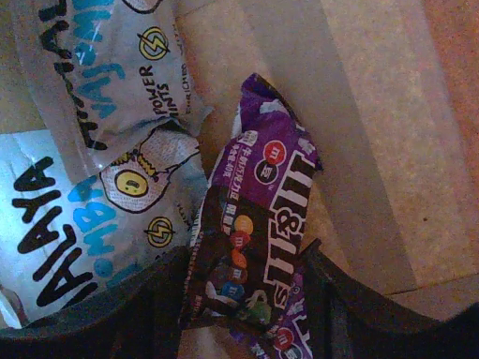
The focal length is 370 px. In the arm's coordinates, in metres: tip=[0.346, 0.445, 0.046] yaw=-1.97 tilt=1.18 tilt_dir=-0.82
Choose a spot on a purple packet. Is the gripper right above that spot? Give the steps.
Purple packet: at (253, 258)
Going straight down, the gripper lands at: (252, 251)
Error right in the picture ≈ -0.007 m
Error up in the picture ≈ -0.003 m
Picture right, in the arm's axes = (cos(yaw), sin(yaw)) = (cos(-1.97), sin(-1.97)) = (-0.389, -0.921)
Picture up, in the arm's axes = (-sin(yaw), cos(yaw)) = (0.921, -0.389)
Move = error right * picture right + error up * picture up = -0.007 * (-0.389, -0.921) + (-0.003) * (0.921, -0.389) = (0.000, 0.008) m
New position = tip + move = (0.346, 0.445) + (0.000, 0.008) = (0.346, 0.453) m
Length of the move = sqrt(0.000^2 + 0.008^2) = 0.008 m
Lined up (within 0.02 m)? 0.008 < 0.02, so yes
